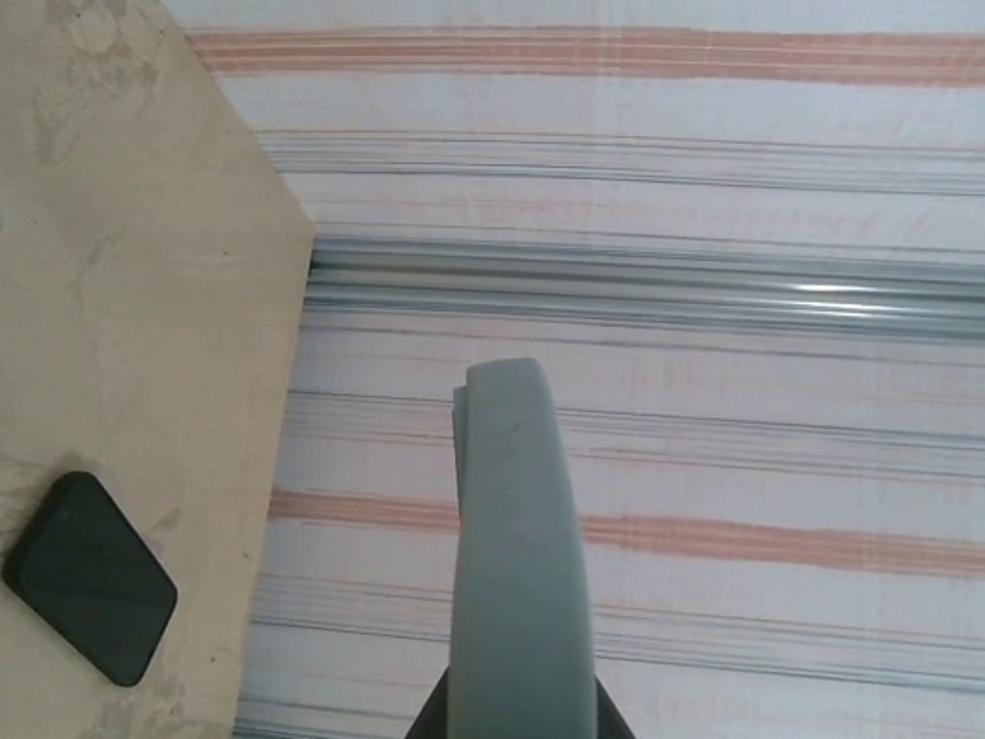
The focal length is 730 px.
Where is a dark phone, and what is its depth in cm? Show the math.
Location: (88, 573)
Edge pixels: (52, 629), (139, 534)
Size in pixels = √((139 - 52)² + (629 - 534)²) = 129 px
Physical size ≈ 7.6 cm
Depth = focal length · physical size / size in pixels = 730 · 7.6 / 129 = 43.0 cm
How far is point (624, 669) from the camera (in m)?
0.69
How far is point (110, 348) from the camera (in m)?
0.44
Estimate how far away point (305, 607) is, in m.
0.72
